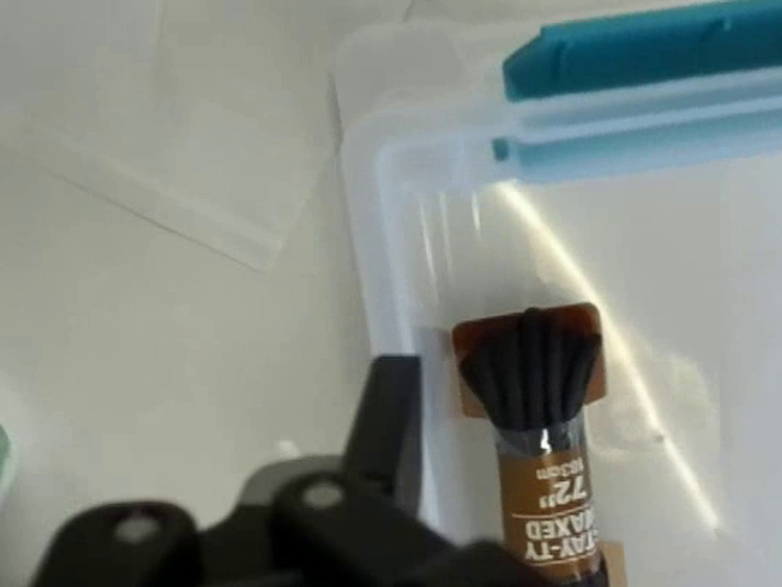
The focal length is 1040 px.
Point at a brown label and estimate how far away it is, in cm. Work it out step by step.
Position in the image: (546, 491)
Edge pixels: (504, 521), (591, 512)
Apparent span = sqrt((591 - 504)^2 + (521 - 512)^2) = 87 px
Actual span: about 2.7 cm
Depth = focal length * actual span / apparent span = 1040 * 2.7 / 87 = 32.3 cm
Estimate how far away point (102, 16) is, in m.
0.309
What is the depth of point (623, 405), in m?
0.359
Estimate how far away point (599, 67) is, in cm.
21.0
